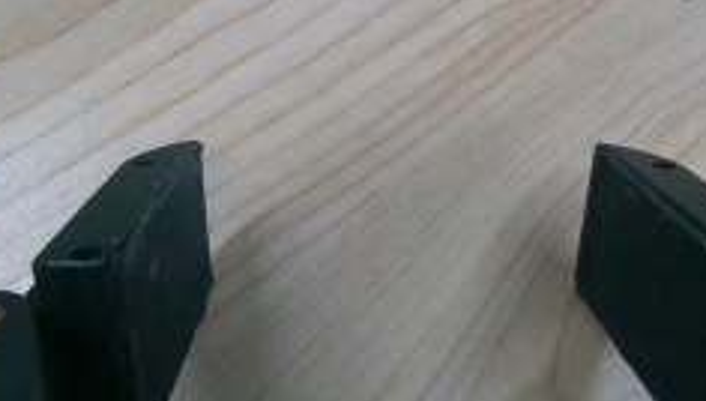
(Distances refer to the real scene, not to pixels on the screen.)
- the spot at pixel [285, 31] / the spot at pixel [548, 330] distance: 76 millimetres.
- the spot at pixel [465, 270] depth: 109 millimetres.
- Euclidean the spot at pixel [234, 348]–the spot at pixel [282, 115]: 44 millimetres.
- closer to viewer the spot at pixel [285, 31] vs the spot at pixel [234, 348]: The spot at pixel [234, 348].
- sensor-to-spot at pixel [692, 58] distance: 129 millimetres.
